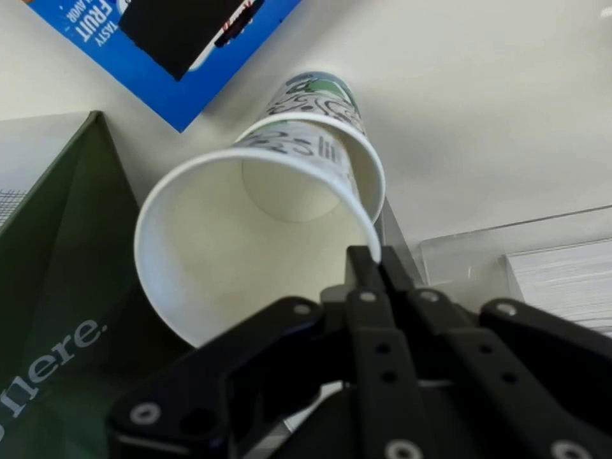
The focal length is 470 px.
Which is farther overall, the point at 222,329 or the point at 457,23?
the point at 457,23

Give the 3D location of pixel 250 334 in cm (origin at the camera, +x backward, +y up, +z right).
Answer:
(-10.9, -2.5, -1.3)

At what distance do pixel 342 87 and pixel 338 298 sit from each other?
19.7 centimetres

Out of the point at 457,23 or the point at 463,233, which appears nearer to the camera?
the point at 457,23

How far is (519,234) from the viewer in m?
0.40

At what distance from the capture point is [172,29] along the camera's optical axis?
274 mm

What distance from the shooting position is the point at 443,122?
343mm

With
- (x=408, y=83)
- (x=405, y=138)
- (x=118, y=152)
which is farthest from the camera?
(x=118, y=152)

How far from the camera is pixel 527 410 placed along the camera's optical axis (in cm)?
8.0

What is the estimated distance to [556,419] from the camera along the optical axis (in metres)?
0.08

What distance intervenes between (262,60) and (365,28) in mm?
72

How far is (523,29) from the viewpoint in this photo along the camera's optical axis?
0.989 feet

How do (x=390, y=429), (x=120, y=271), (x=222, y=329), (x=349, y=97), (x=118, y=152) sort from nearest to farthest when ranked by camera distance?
1. (x=390, y=429)
2. (x=222, y=329)
3. (x=349, y=97)
4. (x=118, y=152)
5. (x=120, y=271)

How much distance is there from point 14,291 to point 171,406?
0.27 m

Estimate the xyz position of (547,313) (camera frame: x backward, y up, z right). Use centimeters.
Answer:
(-12.3, -2.2, 6.2)

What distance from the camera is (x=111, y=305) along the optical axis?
404 millimetres

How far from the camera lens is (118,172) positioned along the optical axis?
0.38 metres

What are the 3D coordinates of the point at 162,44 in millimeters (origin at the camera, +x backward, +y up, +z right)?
(-279, 112, -87)

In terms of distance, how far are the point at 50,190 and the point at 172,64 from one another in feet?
0.39

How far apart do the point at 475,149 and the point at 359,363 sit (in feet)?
0.98

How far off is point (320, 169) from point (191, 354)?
74 millimetres

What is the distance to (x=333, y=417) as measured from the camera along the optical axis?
0.287ft

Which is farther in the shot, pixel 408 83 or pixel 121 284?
pixel 121 284
